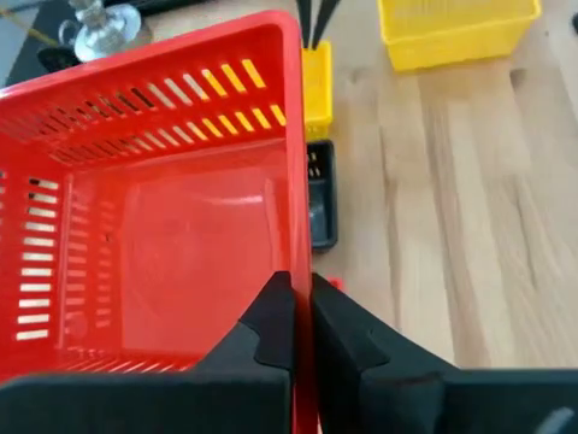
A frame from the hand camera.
Which lies at the greater depth: the surface at x=98, y=286 or the surface at x=102, y=97? Reply in plain English. -> Farther: the surface at x=98, y=286
what is distance of the surface at x=63, y=188 to the camera
Use centimeters. Reply in plain English. -> It's 19.1 centimetres away.
i need the depth for the surface at x=6, y=136
Use centimeters. Reply in plain English. -> Around 16.3 centimetres.
quick check: the surface at x=353, y=365 or the surface at x=500, y=177 closer to cam? Reply in plain English. -> I'd say the surface at x=353, y=365.
What distance is the surface at x=522, y=314 from the camera at, in centimeters? Reply in plain English. -> The camera is 33.7 centimetres from the surface at x=522, y=314.
What's the length of the vector from the surface at x=63, y=188 to the surface at x=353, y=365, in centimeters? Reply in plain English. -> Around 18.4 centimetres.
Not the pixel distance, the real one: how far is the surface at x=522, y=314 from the surface at x=500, y=177, in centimeters? Reply in plain English. -> Around 13.3 centimetres.
